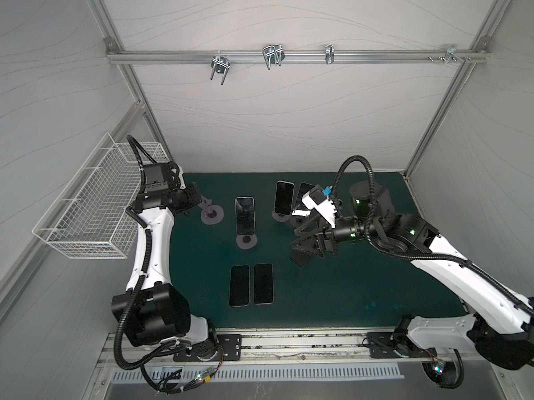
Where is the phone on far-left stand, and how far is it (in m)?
(245, 210), 0.935 m
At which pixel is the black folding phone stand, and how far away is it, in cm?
(302, 258), 93.4 cm
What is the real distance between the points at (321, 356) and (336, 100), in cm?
90.1
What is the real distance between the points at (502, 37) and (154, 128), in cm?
128.6
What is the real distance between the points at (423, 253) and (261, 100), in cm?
79.3
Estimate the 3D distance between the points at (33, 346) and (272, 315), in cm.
60.1
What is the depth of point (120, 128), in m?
0.824
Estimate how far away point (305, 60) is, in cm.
82.3
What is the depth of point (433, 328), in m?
0.580
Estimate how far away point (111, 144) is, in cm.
76.6
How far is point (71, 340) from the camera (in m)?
0.640
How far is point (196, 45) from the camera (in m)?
0.815
